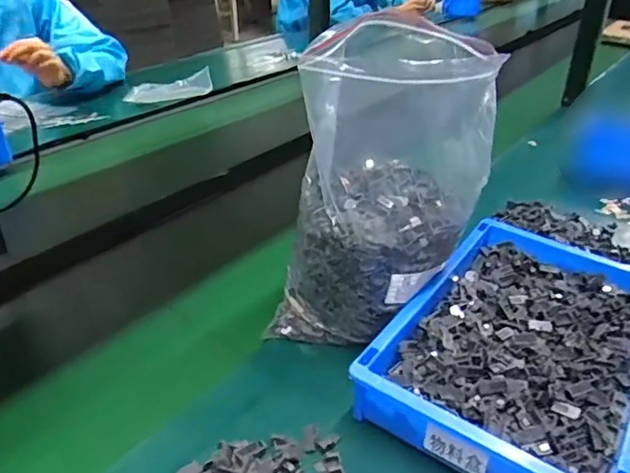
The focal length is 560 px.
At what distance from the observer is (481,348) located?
502mm

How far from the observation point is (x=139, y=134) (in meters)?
1.085

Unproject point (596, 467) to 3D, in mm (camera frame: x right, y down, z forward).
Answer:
(210, 172, 417)

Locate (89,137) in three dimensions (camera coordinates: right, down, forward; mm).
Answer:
(-431, -189, 1080)

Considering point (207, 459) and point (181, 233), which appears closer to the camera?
point (207, 459)

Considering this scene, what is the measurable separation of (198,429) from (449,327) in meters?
0.247

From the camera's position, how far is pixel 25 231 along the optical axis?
88.5 cm

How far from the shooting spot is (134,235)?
746 mm

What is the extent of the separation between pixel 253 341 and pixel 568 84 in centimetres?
95.1

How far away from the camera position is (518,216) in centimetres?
79.4

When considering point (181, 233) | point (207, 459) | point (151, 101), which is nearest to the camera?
point (207, 459)

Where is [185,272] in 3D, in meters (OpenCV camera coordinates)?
(-0.161, 0.045, 0.703)

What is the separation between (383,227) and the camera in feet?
1.629

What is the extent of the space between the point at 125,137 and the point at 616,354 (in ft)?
2.970

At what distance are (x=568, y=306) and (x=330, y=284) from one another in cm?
24.5

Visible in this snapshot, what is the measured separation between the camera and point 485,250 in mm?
642

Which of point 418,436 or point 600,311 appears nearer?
point 418,436

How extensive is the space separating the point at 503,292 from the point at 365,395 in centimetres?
20.4

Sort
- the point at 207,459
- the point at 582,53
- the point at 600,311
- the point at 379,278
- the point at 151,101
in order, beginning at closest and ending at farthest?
the point at 207,459, the point at 379,278, the point at 600,311, the point at 582,53, the point at 151,101

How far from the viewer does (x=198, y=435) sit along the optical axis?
49.4 centimetres

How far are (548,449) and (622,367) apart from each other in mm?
130

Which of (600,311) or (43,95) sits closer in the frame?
(600,311)

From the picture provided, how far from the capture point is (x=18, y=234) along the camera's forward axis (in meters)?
0.877
